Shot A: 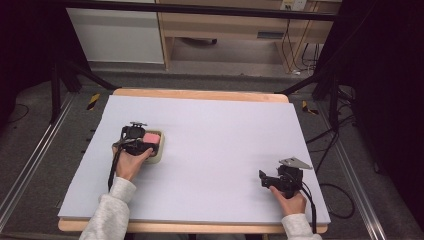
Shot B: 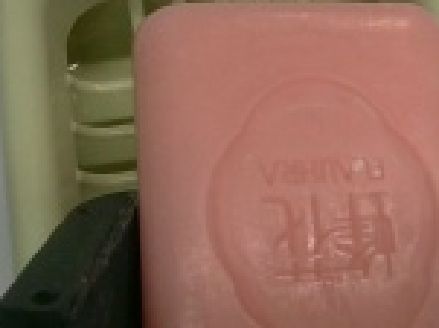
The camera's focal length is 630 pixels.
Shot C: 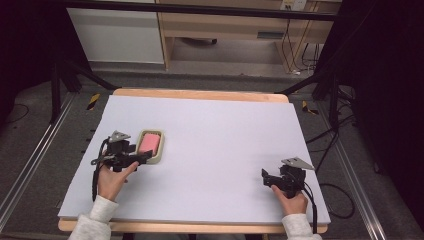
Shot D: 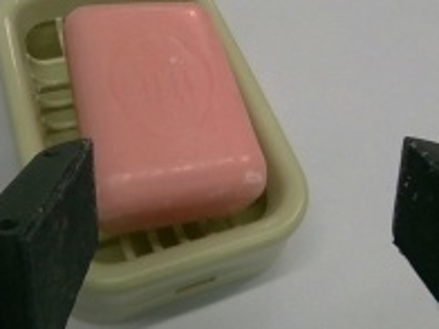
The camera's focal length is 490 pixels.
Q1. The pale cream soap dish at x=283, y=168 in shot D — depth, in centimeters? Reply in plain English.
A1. Maybe 15.9 cm.

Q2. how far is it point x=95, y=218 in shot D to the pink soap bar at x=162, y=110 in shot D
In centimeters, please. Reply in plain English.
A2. Just about 5.4 cm.

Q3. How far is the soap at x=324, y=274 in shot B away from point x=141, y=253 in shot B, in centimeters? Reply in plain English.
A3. It comes to 2.5 cm.

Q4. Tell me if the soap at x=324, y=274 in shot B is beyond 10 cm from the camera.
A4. No

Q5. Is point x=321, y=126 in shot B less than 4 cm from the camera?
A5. No

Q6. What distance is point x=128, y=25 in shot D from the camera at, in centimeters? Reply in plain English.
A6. I'd say 15.8 cm.

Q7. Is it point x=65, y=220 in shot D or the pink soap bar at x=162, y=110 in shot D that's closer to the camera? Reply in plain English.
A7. Point x=65, y=220 in shot D is nearer the lens.

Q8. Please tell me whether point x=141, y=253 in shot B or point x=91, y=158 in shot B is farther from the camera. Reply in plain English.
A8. Point x=91, y=158 in shot B is further away.

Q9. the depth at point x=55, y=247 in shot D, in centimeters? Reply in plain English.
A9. It's roughly 7.7 cm from the lens.

